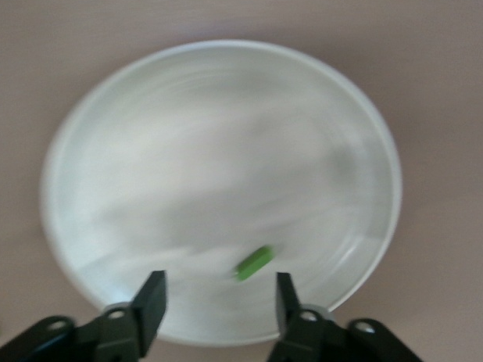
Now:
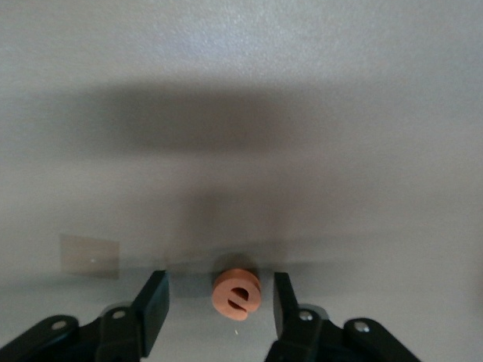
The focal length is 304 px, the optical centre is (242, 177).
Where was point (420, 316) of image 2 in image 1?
[16, 267]
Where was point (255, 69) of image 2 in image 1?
out of view
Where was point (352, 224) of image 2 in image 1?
out of view
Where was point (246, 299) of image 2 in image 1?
out of view
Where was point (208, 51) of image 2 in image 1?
out of view
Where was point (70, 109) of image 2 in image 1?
out of view
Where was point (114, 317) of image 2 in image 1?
on the gripper
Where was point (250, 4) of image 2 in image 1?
out of view
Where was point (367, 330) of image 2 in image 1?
on the gripper
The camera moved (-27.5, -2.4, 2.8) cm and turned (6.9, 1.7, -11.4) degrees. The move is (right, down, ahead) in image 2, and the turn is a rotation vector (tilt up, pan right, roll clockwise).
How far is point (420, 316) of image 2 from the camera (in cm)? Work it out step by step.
Match in image 1: (16, 267)
Lens distortion: small
Corrected for the turn = (16, 267) rotated by (-6.9, -1.7, 11.4) degrees = (-25, 260)
Disparity in x = -25 - 420 = -445 px
Pixels from centre = -25 - 242 = -267 px
Depth = (focal length * move right - pixels from centre * move ahead) / disparity = (304 * (-27.5) - (-267) * 2.8) / (-445) = (-8360 - (-747.6)) / (-445) = -7612.4 / (-445) = 17.1 cm
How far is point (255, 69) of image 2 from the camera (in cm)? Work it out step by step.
Match in image 1: out of view, so can't triangulate
Depth by eye: about 12.7 cm
